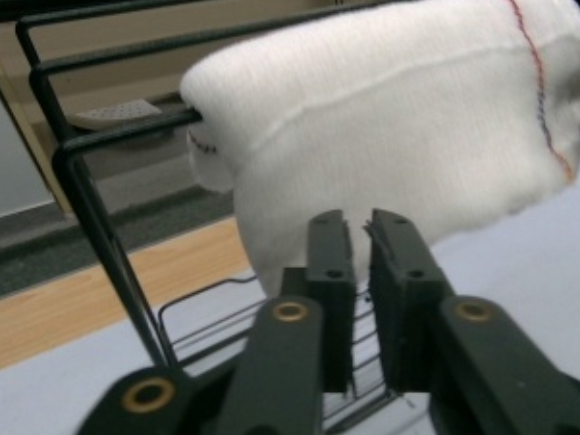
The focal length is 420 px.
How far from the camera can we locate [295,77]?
0.399 ft

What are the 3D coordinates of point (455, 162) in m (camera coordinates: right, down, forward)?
(0.055, -0.018, 0.135)

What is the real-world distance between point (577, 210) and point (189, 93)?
1.692 feet

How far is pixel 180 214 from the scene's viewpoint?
140.0 centimetres

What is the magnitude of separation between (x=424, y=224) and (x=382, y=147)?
0.03 meters

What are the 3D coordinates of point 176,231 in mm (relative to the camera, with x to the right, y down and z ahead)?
(-356, 46, 1340)

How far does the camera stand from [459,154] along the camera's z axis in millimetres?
135

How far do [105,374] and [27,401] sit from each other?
5.4cm

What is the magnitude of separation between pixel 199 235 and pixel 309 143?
37.1cm

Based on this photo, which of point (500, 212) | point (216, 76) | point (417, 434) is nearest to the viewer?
point (216, 76)

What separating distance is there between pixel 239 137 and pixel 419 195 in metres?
0.06

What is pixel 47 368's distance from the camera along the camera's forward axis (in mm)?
341

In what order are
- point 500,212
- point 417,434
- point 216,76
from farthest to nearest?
point 417,434 → point 500,212 → point 216,76

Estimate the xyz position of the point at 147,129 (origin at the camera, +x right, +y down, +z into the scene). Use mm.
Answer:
(-38, -23, 113)

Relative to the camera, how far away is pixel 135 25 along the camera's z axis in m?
1.20

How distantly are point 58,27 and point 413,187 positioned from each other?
1267mm

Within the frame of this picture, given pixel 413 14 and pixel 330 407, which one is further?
pixel 330 407

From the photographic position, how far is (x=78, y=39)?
3.784 feet

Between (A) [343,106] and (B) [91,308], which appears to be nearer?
(A) [343,106]

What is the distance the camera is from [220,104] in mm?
118

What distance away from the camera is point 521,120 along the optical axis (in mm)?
136

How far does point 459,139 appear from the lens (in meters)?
0.13
